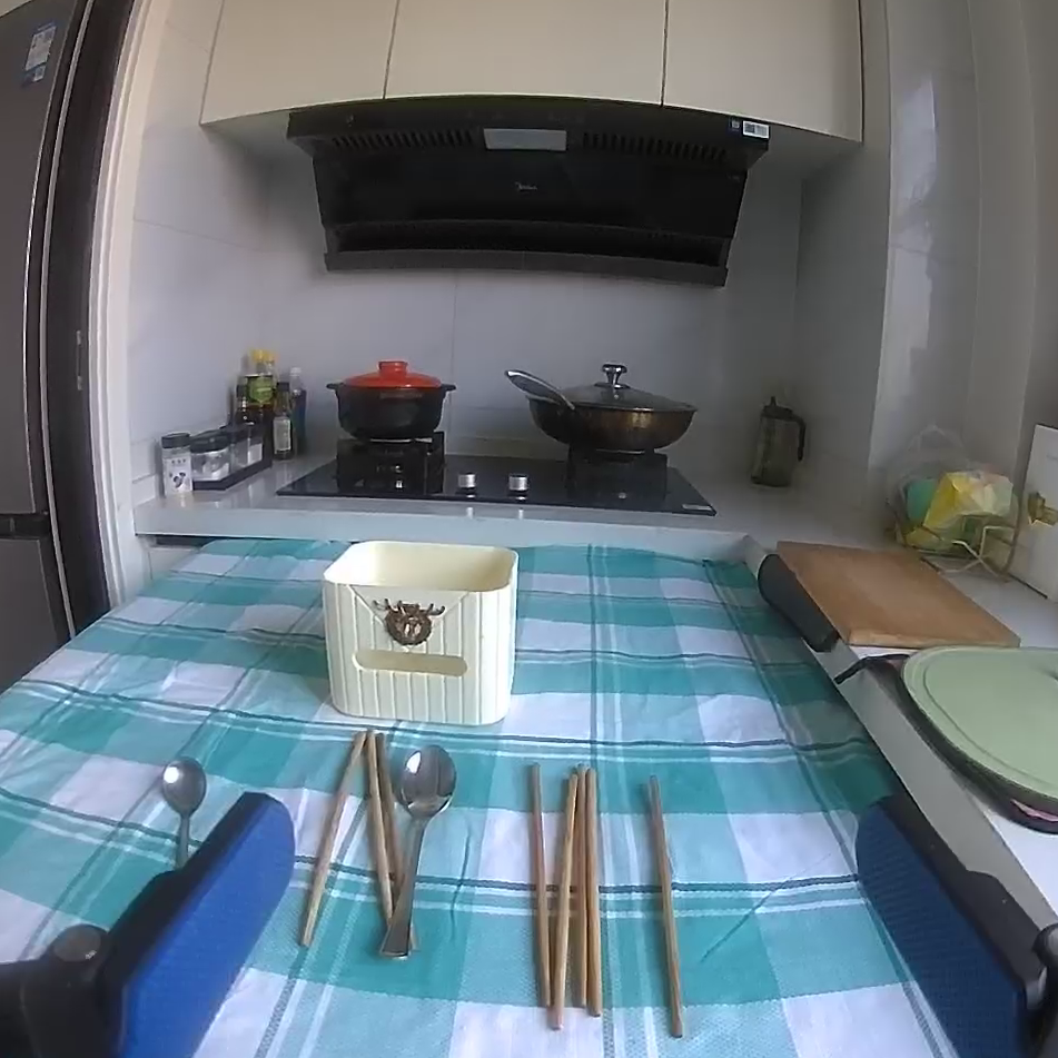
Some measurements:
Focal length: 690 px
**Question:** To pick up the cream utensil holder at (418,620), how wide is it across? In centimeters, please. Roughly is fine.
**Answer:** 16 cm

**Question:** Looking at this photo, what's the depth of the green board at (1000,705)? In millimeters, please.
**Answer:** 492 mm

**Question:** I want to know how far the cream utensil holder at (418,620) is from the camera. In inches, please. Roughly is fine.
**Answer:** 21 in

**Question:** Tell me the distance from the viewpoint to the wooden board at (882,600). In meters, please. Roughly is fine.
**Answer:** 0.71 m

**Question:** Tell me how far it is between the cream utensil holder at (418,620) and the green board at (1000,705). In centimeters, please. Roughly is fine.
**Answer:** 49 cm

